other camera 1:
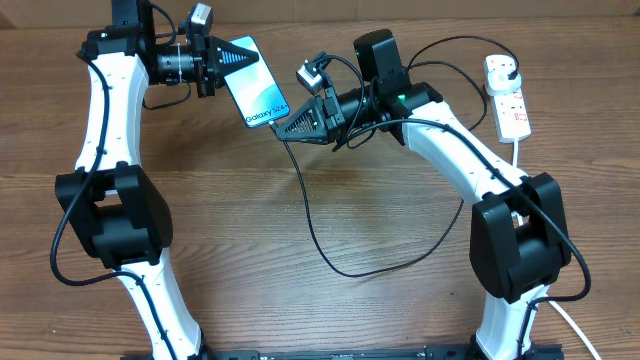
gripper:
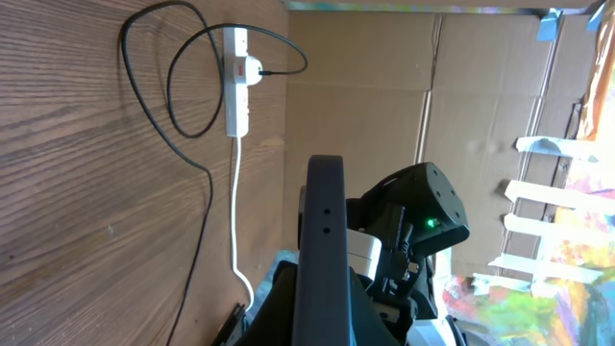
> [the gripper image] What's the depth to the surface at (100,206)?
13.0 inches
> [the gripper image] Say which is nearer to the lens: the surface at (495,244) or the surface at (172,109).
the surface at (172,109)
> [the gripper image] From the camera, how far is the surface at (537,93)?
34.0 inches
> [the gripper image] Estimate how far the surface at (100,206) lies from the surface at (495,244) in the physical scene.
42.4 inches
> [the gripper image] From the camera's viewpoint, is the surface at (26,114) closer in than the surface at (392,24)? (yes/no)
yes
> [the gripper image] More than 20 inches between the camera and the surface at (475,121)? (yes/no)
yes
